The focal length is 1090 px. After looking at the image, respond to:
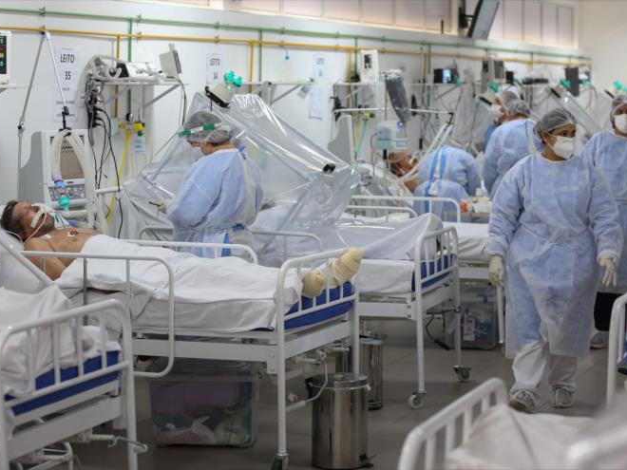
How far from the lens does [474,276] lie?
23.7 feet

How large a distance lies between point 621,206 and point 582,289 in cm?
184

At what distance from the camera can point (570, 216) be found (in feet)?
18.4

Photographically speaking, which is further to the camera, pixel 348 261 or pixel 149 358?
pixel 149 358

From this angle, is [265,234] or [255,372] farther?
[265,234]

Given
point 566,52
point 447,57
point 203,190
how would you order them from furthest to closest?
point 566,52
point 447,57
point 203,190

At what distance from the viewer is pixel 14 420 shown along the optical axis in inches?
139

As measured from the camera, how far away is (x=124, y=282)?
16.1 feet

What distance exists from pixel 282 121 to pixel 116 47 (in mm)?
1339

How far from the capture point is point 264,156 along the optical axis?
701 centimetres

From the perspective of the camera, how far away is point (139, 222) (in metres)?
7.05

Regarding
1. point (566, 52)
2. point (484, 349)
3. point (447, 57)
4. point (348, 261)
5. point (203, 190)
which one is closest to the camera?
point (348, 261)

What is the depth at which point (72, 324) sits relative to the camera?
3857 mm

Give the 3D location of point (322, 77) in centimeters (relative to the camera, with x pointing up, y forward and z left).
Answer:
(144, 998, -8)

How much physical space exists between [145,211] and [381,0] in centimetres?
535

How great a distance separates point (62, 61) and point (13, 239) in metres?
1.95

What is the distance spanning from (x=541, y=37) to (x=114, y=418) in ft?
42.5

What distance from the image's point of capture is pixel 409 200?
26.6 ft

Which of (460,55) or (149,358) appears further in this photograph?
(460,55)

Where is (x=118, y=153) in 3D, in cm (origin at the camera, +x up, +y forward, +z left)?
(57, 761, 135)

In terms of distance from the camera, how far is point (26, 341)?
363cm

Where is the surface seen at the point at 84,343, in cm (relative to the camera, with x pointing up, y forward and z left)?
(-39, 392, 82)

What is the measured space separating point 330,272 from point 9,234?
1.72m
